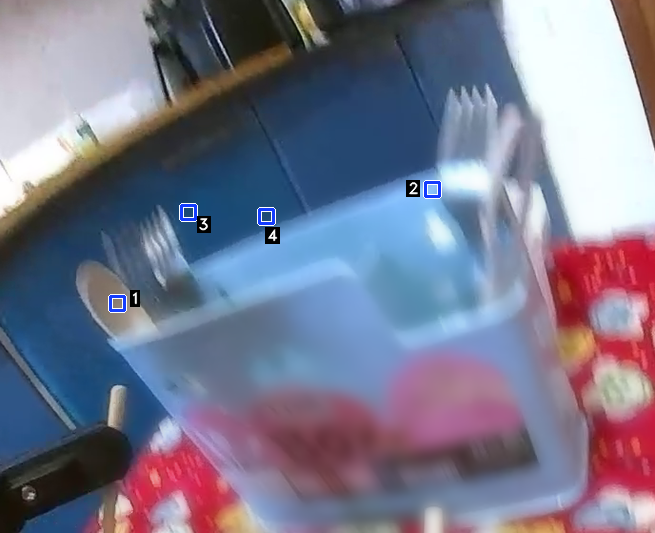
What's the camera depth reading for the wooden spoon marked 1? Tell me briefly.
Somewhere near 28.5 centimetres.
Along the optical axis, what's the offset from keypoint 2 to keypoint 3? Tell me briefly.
Close to 54.5 centimetres.
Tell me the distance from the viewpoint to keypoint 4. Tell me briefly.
87.8 centimetres, roughly.
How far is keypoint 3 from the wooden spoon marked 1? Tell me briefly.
Roughly 52.1 centimetres in a straight line.
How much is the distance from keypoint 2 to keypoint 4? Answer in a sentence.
That's roughly 64.9 centimetres.
